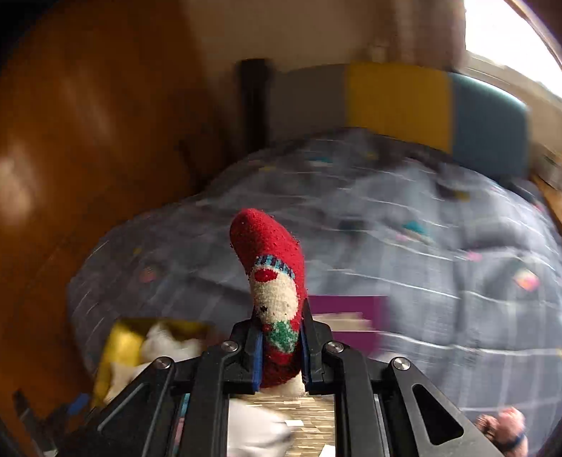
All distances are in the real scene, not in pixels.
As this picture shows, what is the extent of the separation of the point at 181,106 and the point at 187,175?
41.8 centimetres

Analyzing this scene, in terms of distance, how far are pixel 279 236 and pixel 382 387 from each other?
0.088m

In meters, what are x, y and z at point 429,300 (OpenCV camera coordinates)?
(0.267, 0.124, 0.313)

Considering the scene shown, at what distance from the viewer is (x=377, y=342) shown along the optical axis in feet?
0.604

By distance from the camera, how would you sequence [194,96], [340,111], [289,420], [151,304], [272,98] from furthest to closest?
[194,96], [272,98], [340,111], [151,304], [289,420]

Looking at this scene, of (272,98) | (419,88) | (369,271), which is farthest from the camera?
(272,98)

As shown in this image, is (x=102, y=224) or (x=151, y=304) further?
(x=102, y=224)

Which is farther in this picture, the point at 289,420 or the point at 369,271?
the point at 369,271

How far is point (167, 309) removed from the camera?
1.383ft

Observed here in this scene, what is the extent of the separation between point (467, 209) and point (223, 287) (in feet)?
2.078

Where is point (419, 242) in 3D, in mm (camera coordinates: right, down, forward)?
(314, 26, 428)

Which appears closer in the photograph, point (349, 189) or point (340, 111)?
point (349, 189)

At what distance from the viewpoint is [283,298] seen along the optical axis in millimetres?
95

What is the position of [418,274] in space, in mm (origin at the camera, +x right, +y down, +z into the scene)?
(274, 85, 369)

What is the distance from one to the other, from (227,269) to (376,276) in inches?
12.26

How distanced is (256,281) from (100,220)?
3.380 ft

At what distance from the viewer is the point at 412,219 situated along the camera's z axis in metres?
0.451

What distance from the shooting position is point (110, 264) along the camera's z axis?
2.005 ft

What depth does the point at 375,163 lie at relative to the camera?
67.9cm

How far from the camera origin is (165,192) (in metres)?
1.056

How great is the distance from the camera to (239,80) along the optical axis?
0.930m

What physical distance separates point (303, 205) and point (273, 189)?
15.5 centimetres

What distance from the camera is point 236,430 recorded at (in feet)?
0.444
